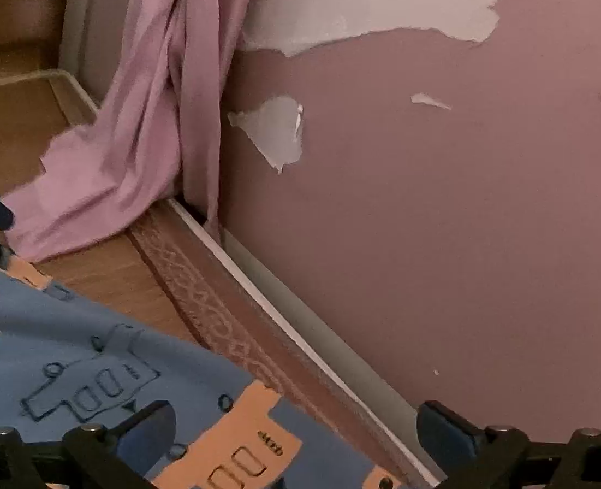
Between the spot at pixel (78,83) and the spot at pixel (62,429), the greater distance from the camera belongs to the spot at pixel (78,83).
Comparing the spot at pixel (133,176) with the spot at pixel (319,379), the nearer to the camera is the spot at pixel (319,379).
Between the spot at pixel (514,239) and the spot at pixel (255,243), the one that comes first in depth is the spot at pixel (514,239).
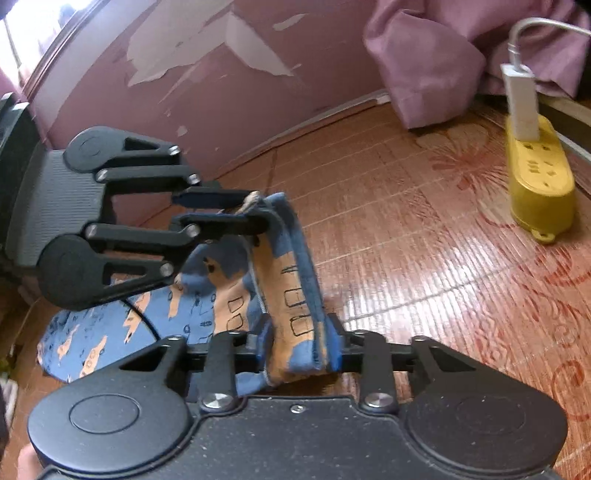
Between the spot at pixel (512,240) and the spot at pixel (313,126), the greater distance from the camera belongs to the spot at pixel (313,126).
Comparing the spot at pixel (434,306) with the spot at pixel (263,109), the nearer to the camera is the spot at pixel (434,306).
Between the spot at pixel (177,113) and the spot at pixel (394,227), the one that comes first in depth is the spot at pixel (394,227).
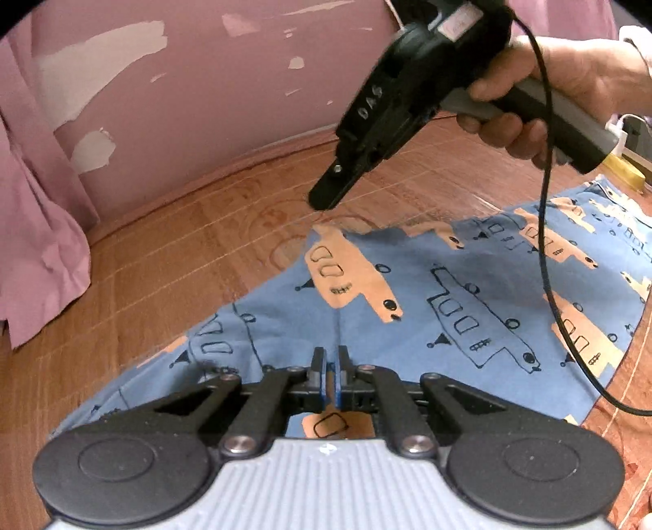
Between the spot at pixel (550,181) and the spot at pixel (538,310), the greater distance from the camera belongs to the spot at pixel (550,181).
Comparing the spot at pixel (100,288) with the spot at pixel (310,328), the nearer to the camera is the spot at pixel (310,328).
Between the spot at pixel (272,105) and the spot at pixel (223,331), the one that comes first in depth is the spot at pixel (223,331).
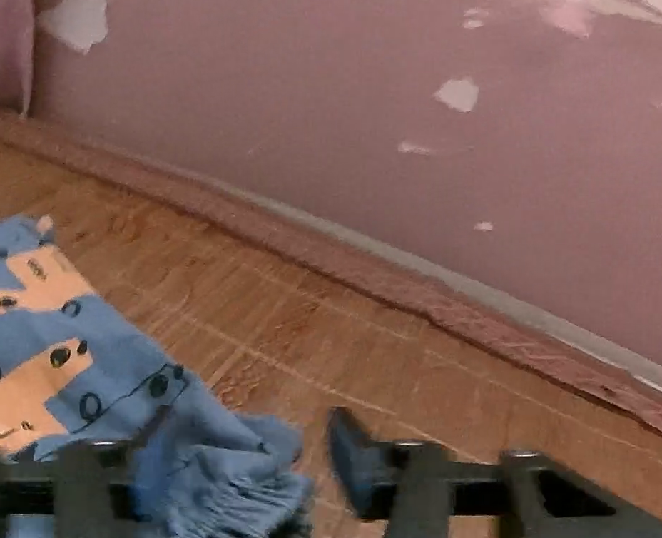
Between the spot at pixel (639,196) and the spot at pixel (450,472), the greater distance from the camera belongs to the spot at pixel (639,196).
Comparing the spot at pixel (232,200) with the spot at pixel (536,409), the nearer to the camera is the spot at pixel (536,409).
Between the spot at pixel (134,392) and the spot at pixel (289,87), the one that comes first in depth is the spot at pixel (134,392).
